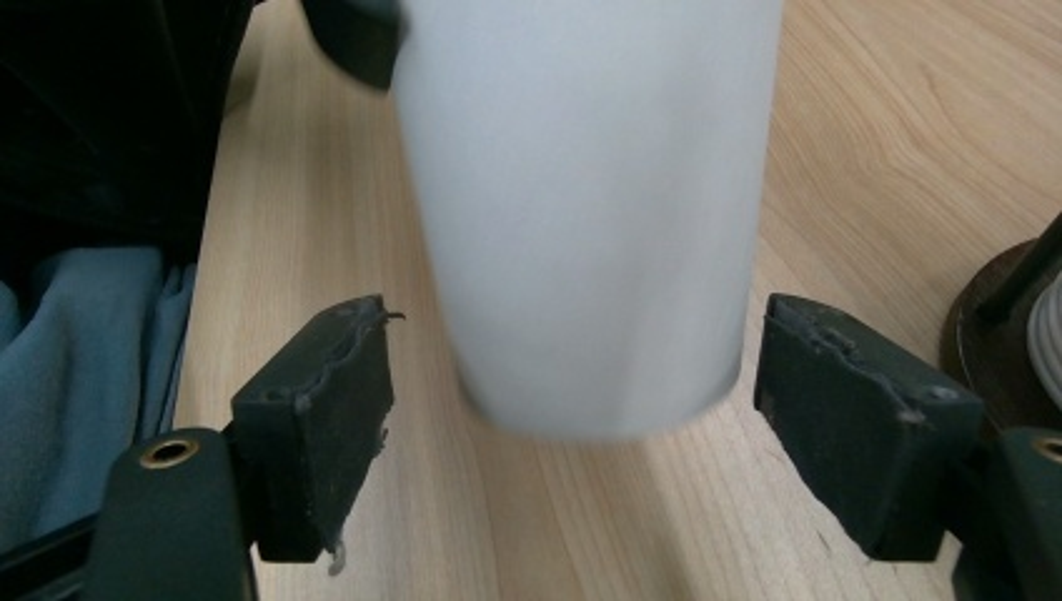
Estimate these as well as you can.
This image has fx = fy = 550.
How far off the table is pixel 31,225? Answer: Approximately 19 mm.
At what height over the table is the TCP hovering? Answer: Approximately 77 mm.
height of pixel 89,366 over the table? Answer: Approximately 30 mm.
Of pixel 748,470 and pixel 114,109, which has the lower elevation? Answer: Pixel 748,470.
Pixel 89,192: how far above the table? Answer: Approximately 18 mm.
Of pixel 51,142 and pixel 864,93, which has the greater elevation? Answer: Pixel 51,142.
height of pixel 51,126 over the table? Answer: Approximately 39 mm.
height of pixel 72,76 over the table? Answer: Approximately 48 mm.
